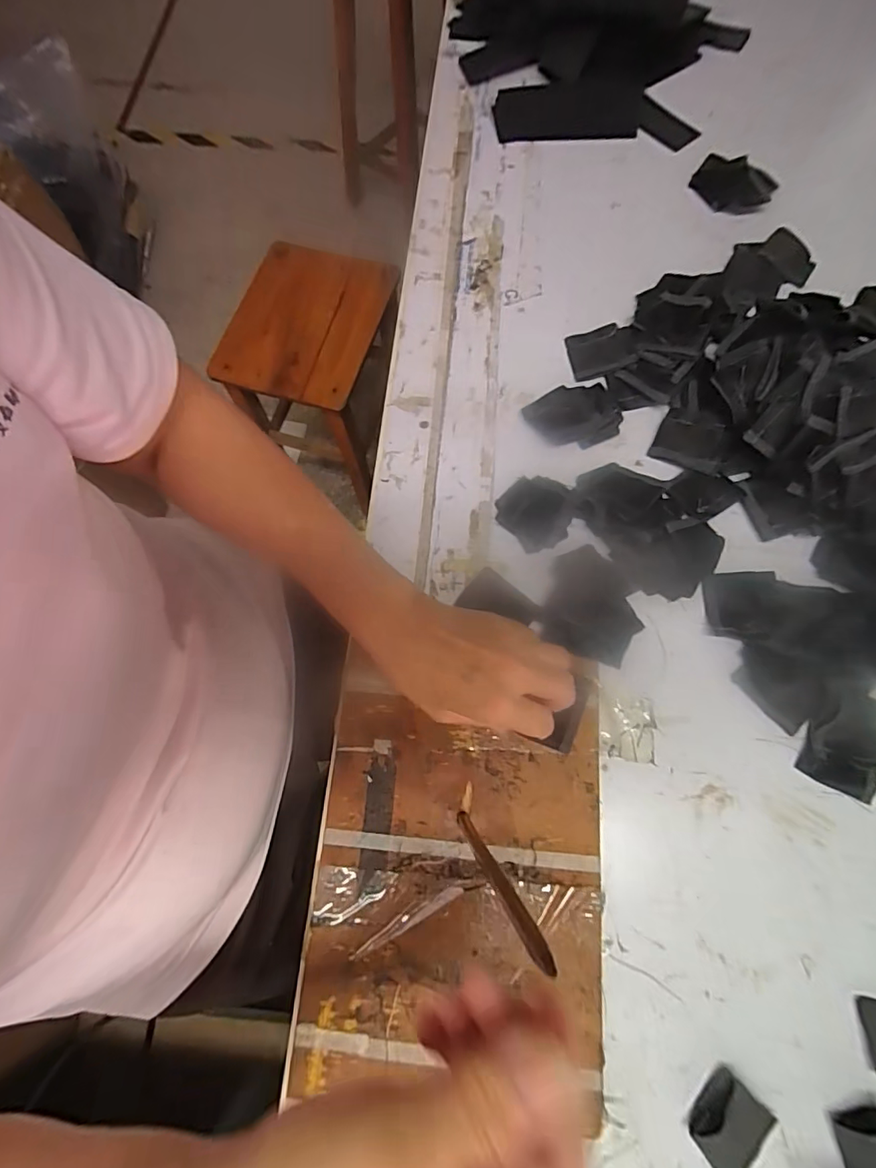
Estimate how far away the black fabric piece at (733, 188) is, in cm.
50.1
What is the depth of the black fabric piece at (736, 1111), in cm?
27.1
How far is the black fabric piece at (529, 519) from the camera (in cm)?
39.1
